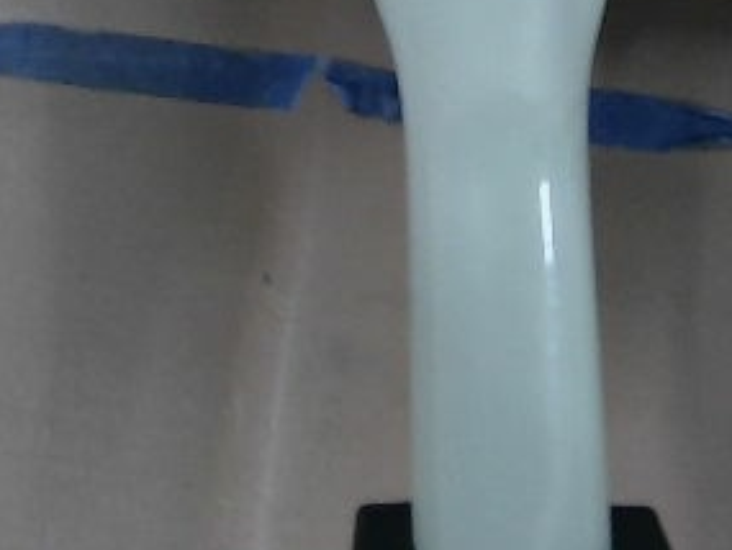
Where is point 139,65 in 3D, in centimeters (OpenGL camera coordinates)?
(-4.0, 3.7, -20.8)

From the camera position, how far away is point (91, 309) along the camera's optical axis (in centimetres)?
21.7

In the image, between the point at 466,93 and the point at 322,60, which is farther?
the point at 322,60

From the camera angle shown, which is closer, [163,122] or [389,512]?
[389,512]

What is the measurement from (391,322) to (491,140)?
0.083 meters

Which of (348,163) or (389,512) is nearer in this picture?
(389,512)

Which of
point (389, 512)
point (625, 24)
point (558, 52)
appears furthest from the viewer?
point (625, 24)

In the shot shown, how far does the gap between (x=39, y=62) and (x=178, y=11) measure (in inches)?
1.02

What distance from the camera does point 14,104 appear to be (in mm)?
210

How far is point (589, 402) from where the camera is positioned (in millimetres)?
140

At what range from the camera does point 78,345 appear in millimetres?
218

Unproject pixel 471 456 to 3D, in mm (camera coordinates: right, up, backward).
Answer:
(12, -21, -139)

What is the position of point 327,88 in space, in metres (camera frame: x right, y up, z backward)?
(-0.007, 0.033, -0.208)

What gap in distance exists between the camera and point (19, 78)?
209 mm

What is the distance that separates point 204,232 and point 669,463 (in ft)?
0.308

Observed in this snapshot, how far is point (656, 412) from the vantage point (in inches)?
8.55

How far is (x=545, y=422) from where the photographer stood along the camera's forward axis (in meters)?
0.137

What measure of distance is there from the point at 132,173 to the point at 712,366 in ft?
0.359

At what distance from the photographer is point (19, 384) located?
0.722ft

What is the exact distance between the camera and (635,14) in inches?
8.02

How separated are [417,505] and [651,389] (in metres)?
0.086

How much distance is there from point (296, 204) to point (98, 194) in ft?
0.114

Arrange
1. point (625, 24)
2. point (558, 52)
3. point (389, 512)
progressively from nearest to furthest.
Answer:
1. point (558, 52)
2. point (389, 512)
3. point (625, 24)
